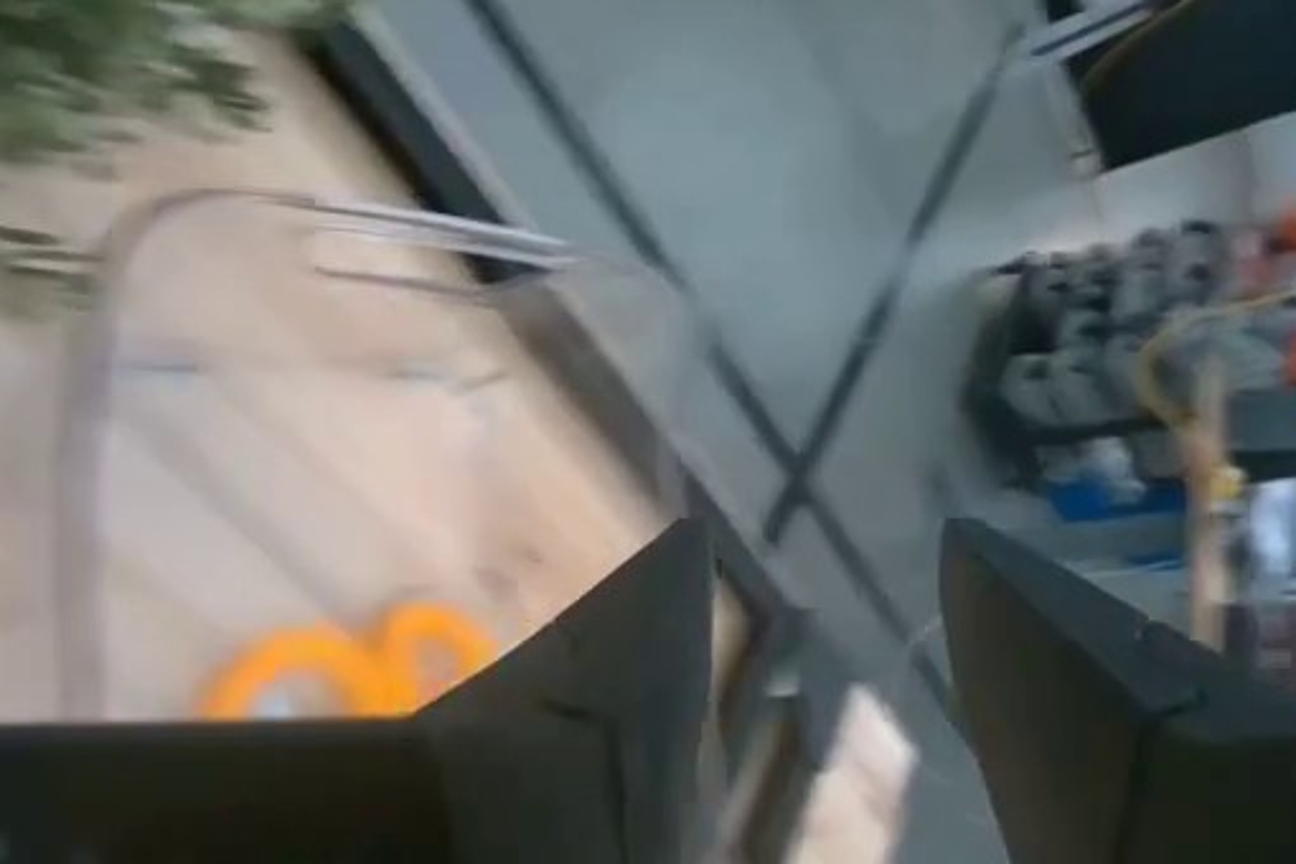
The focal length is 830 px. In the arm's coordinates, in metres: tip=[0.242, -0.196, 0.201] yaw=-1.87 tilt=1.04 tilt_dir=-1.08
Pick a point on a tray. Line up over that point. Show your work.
Tray: pixel (344, 669)
Going straight down, the gripper lands at: (223, 613)
Offset right in the image: about 0.037 m
Offset up in the image: about -0.016 m
Image right, in the arm's axes = (cos(yaw), sin(yaw)) = (cos(-1.87), sin(-1.87)) = (-0.295, -0.956)
Image up, in the arm's axes = (-sin(yaw), cos(yaw)) = (0.956, -0.295)
Move = offset right * image right + offset up * image up = 0.037 * (-0.295, -0.956) + (-0.016) * (0.956, -0.295) = (-0.026, -0.031) m
Target = tip + move = (0.242, -0.196) + (-0.026, -0.031) = (0.216, -0.227) m
Length of the move = sqrt((-0.026)^2 + (-0.031)^2) = 0.040 m
Lined up already (within 0.02 m)? 0.040 >= 0.02, so no
